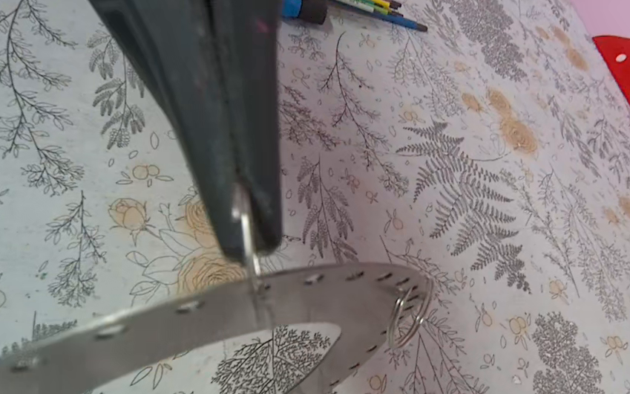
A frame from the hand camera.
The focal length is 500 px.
| point x=134, y=231 distance from lens | 29 centimeters |
| point x=173, y=36 depth | 8 centimeters |
| point x=383, y=195 depth value | 36 centimeters |
